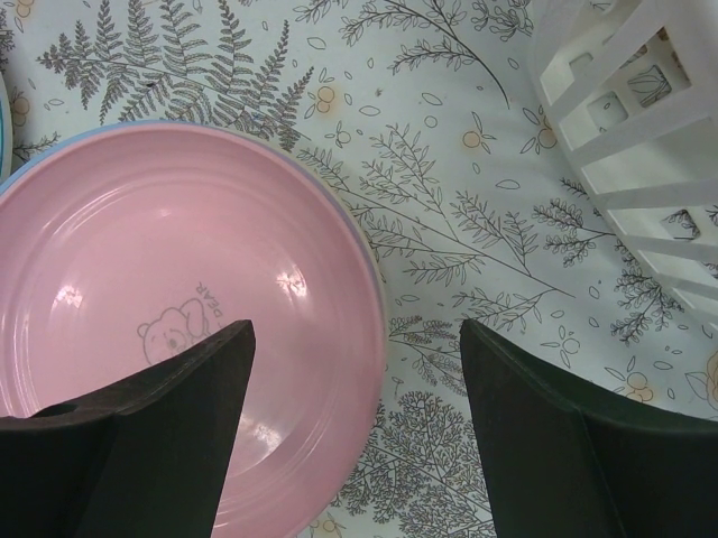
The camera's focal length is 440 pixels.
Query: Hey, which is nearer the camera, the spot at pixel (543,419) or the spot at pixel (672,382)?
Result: the spot at pixel (543,419)
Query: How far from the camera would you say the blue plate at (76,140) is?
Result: 196 millimetres
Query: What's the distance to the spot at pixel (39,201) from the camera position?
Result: 205 millimetres
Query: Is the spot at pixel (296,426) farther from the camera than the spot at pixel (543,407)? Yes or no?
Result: yes
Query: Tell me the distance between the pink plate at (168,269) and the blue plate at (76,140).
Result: 69 millimetres
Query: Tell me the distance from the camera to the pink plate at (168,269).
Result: 214 millimetres
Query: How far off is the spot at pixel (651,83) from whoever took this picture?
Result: 208 millimetres
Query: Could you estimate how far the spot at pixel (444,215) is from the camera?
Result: 226 millimetres
